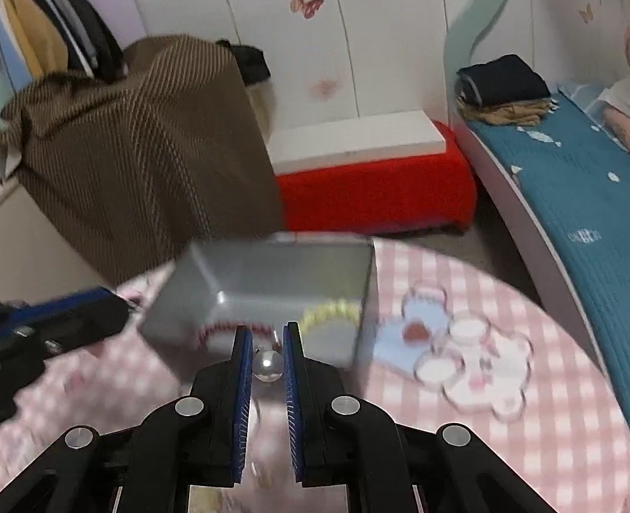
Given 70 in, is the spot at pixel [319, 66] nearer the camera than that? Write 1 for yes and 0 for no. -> 1
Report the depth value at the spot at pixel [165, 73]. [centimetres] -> About 68.7 cm.
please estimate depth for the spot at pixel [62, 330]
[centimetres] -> Close to 10.8 cm.
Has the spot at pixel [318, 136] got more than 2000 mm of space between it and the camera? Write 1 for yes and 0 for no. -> 0
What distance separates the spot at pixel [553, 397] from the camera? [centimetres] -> The spot at pixel [553, 397] sits about 19.0 cm away.
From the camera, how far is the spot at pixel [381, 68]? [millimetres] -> The depth is 1241 mm.
